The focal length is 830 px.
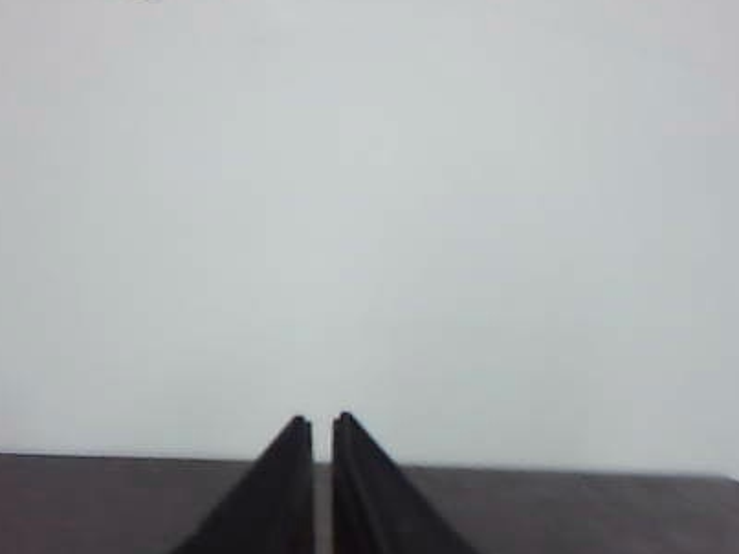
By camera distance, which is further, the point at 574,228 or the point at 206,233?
the point at 574,228

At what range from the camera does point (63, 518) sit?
0.742 m

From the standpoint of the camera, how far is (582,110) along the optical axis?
3.189ft

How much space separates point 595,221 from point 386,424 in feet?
1.156

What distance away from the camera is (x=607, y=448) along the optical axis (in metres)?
1.153

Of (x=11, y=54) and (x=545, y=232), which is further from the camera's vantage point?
(x=545, y=232)

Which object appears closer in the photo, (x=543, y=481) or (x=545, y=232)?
(x=545, y=232)

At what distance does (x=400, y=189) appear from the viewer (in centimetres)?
90.4

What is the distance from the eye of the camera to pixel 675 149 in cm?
104.3

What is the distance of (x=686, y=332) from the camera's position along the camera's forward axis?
1.140 m

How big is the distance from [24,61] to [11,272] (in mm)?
191

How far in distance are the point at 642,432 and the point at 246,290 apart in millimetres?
618

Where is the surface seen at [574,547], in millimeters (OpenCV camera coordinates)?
(225, 297, 950)

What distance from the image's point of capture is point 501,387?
3.432 feet

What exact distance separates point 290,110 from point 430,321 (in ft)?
0.989

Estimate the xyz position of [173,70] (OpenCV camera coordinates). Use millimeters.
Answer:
(-185, -194, 768)

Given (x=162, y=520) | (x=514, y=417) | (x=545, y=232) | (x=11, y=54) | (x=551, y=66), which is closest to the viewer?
(x=11, y=54)

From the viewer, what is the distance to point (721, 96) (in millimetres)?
1047

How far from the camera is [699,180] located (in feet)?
3.519

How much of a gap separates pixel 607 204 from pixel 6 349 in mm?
696

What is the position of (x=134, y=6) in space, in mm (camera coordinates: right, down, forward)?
(-214, -247, 739)

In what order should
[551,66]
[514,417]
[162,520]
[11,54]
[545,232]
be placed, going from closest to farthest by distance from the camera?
1. [11,54]
2. [162,520]
3. [551,66]
4. [545,232]
5. [514,417]
